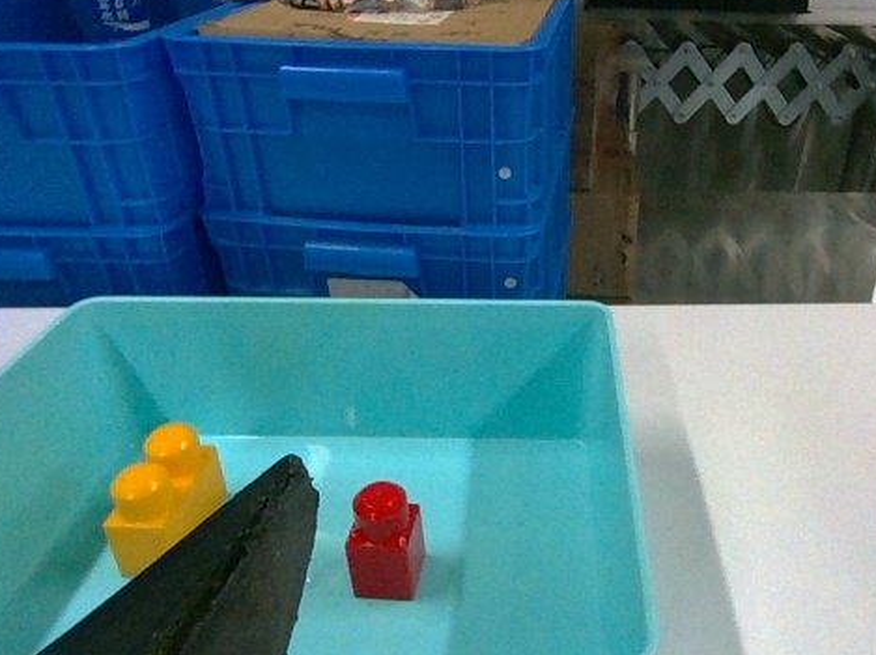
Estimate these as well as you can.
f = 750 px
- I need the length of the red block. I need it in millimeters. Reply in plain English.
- Maybe 60 millimetres.
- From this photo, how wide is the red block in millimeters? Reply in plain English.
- Somewhere near 37 millimetres.
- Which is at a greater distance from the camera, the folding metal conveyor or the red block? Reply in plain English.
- The farther one is the folding metal conveyor.
